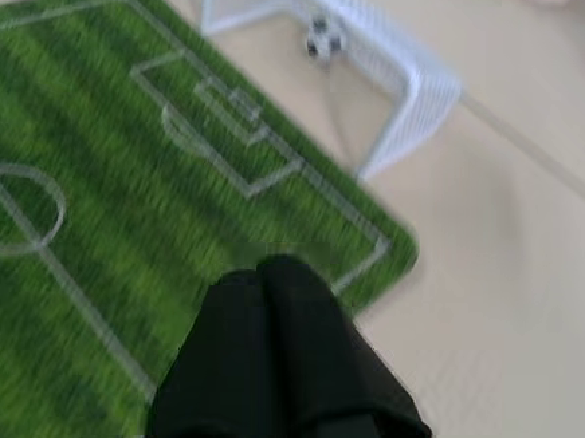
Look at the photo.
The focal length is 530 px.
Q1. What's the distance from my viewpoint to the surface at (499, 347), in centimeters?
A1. 20.4cm

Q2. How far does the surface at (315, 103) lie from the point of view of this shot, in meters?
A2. 0.265m

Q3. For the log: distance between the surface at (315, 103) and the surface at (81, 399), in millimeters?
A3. 178mm

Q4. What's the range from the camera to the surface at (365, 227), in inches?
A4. 8.7in

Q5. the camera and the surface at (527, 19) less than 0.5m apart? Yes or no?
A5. yes

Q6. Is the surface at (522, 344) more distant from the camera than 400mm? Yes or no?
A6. no

